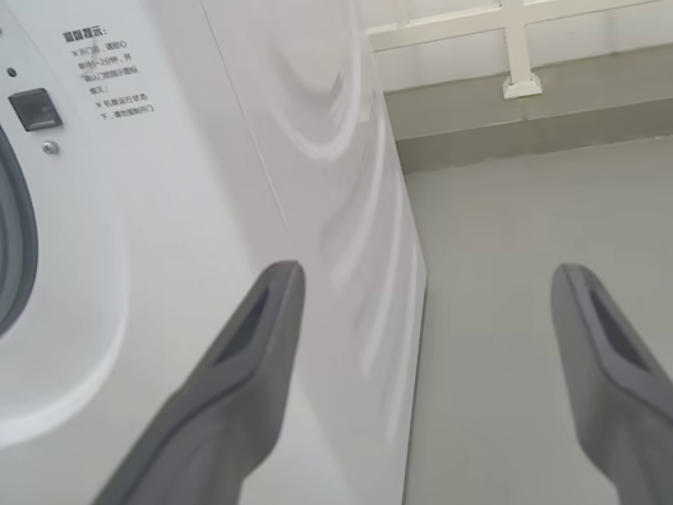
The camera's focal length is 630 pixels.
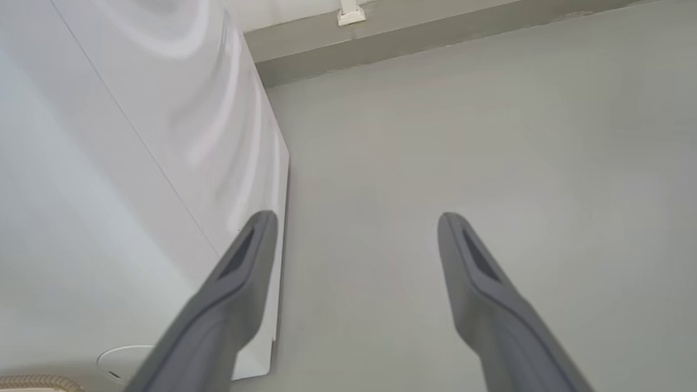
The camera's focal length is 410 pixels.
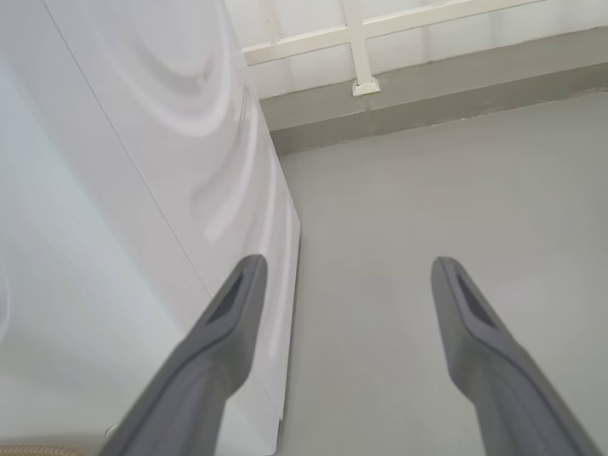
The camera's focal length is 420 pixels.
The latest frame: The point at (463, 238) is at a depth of 70.0 centimetres.
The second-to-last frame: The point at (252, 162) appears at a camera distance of 57.0 centimetres.
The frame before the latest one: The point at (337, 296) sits 56.1 centimetres from the camera.
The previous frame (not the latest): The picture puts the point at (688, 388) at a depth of 39.3 centimetres.
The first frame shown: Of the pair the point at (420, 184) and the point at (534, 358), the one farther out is the point at (420, 184).
